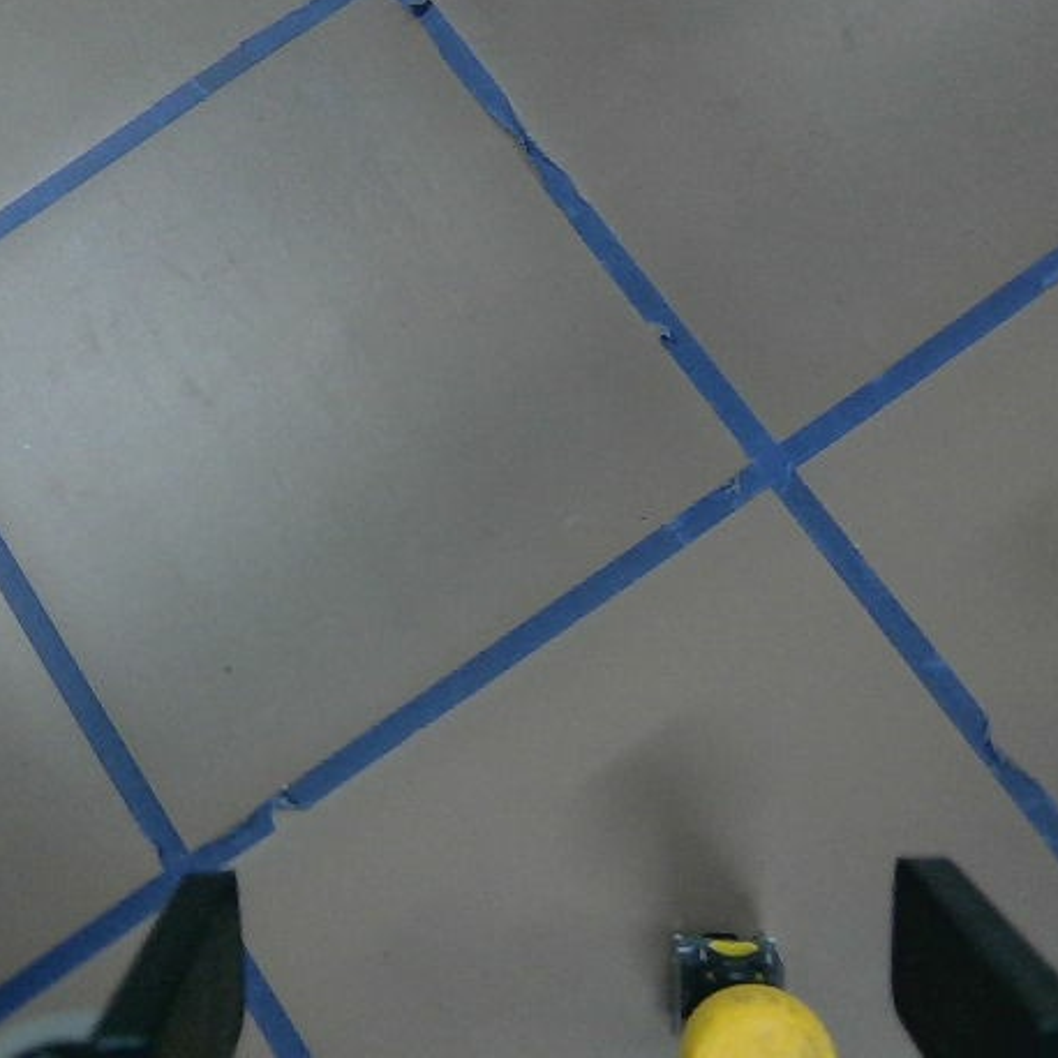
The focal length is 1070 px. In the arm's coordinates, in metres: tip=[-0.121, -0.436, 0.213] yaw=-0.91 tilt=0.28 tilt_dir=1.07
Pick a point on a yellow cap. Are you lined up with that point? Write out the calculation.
Yellow cap: pixel (744, 1022)
Where the gripper would land: (591, 755)
Error right in the image ≈ 0.044 m
Error up in the image ≈ -0.074 m
Image right, in the arm's axes = (cos(yaw), sin(yaw)) = (cos(-0.91), sin(-0.91)) = (0.614, -0.790)
Image up, in the arm's axes = (-sin(yaw), cos(yaw)) = (0.790, 0.614)
Move = error right * image right + error up * image up = 0.044 * (0.614, -0.790) + (-0.074) * (0.790, 0.614) = (-0.031, -0.080) m
New position = tip + move = (-0.121, -0.436) + (-0.031, -0.080) = (-0.152, -0.516) m
Distance to move = sqrt((-0.031)^2 + (-0.080)^2) = 0.086 m
Lined up (within 0.02 m)? 0.086 >= 0.02, so no
